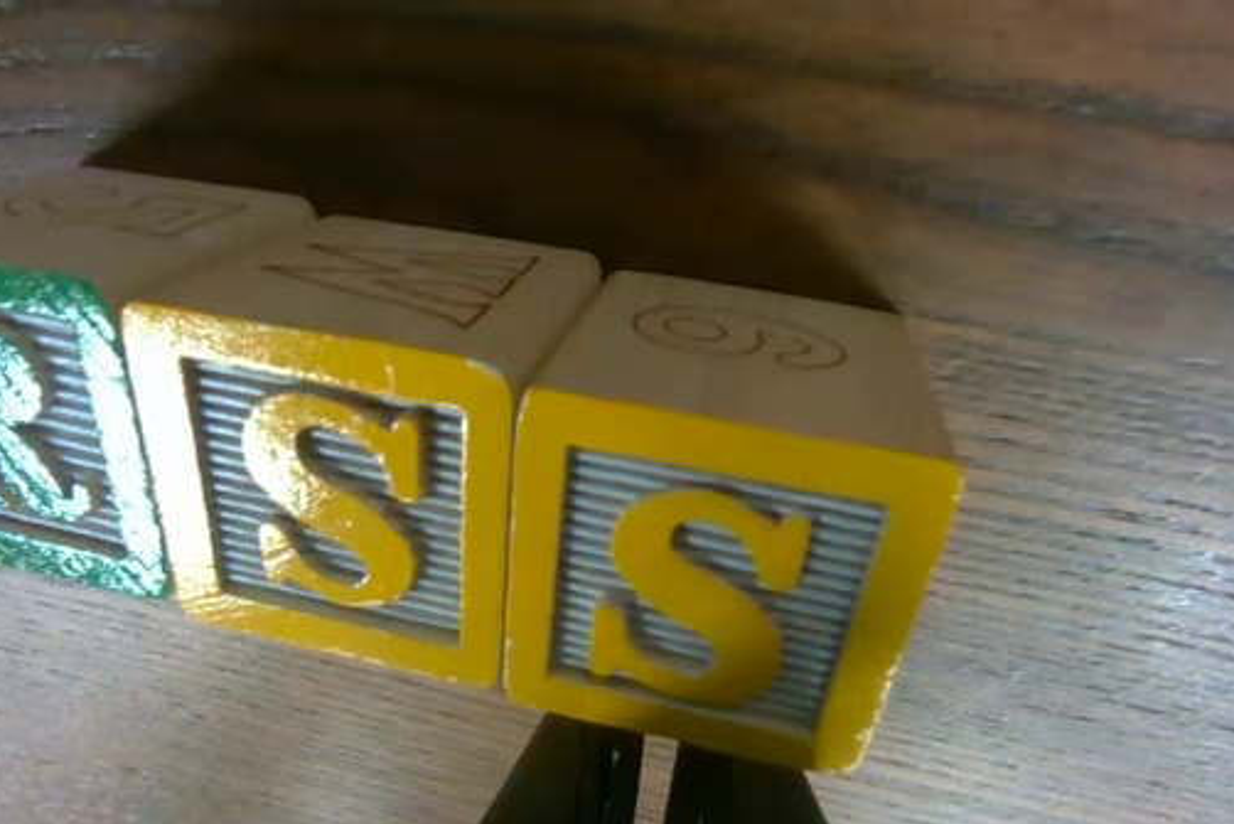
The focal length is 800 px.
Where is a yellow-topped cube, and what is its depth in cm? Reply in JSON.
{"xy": [738, 493], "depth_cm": 5.5}
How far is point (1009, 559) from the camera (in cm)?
8.6
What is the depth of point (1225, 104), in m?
0.06
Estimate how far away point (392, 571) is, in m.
0.06
